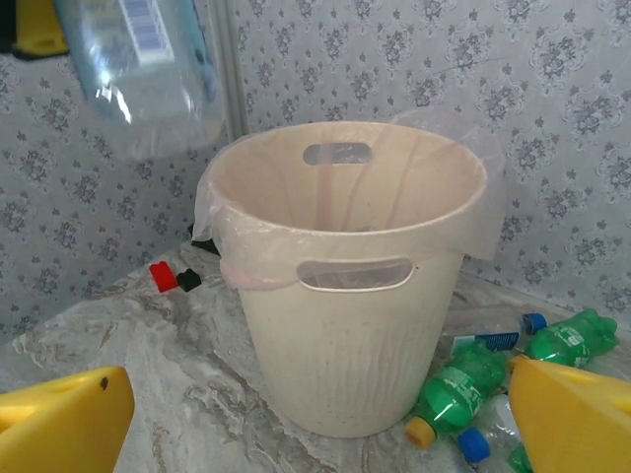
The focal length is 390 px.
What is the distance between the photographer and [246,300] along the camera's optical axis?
0.370 metres

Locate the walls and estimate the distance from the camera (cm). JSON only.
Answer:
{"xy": [552, 89], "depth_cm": 50.9}

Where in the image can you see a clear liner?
(478, 218)

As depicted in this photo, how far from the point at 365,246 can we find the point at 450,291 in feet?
0.450

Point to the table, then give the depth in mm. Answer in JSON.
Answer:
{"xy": [169, 374], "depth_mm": 531}

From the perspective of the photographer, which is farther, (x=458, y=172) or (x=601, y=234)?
(x=601, y=234)

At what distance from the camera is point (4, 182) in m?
0.571

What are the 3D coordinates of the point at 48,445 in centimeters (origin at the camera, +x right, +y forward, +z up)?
(-4.7, 6.7, -3.7)

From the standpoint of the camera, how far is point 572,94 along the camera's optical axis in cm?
49.8

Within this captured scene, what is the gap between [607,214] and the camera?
1.758 feet

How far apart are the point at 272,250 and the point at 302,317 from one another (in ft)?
0.251

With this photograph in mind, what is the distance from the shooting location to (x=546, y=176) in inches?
22.13

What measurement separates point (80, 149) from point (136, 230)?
191 millimetres

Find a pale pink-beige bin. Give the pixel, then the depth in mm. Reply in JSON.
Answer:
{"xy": [345, 326], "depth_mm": 326}

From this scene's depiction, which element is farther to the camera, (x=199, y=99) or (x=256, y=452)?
(x=256, y=452)

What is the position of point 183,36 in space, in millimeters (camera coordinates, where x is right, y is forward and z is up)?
(-60, 172, 90)

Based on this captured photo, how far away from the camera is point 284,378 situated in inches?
16.18

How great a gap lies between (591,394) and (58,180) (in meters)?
0.746

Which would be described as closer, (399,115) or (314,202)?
(399,115)

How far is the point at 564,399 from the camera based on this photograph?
7.4 centimetres

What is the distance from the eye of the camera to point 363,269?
0.287 meters
